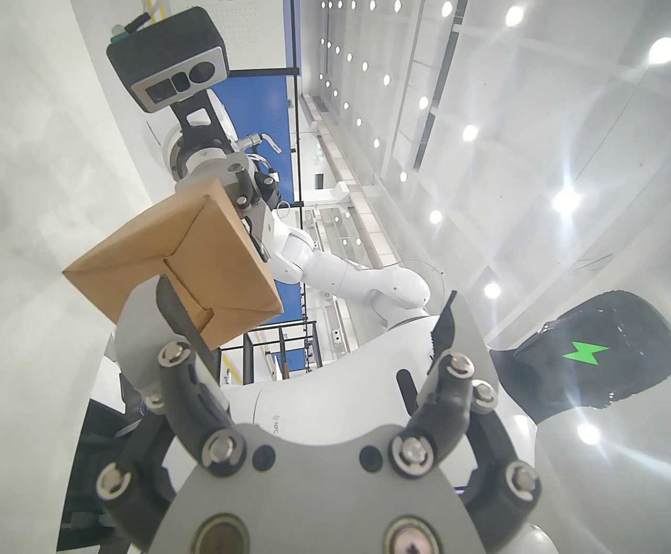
1. The spot at [239, 31] nearer to the lens than the spot at [169, 52]?
No
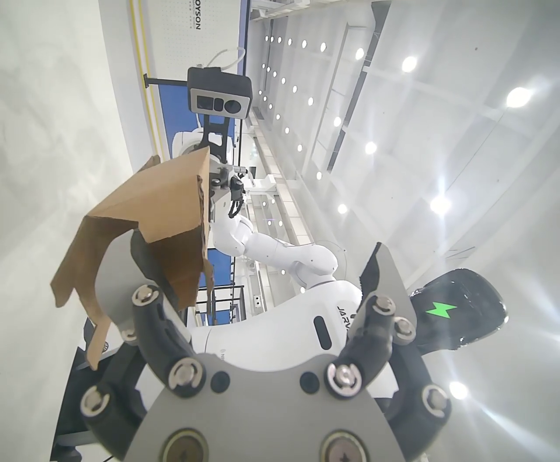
2. The spot at [432, 126] nearer to the lens than the spot at [71, 382]?
No
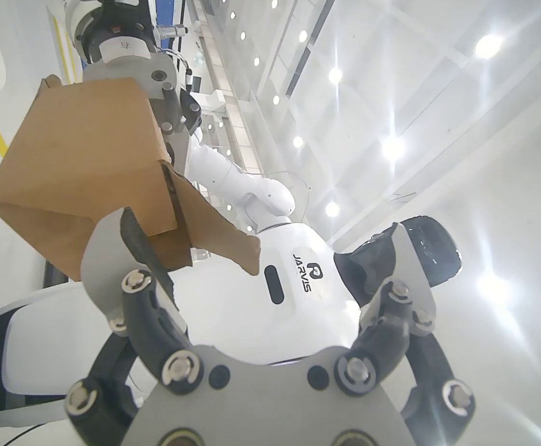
3. The spot at [91, 310] nearer to the lens than the spot at [330, 164]?
Yes
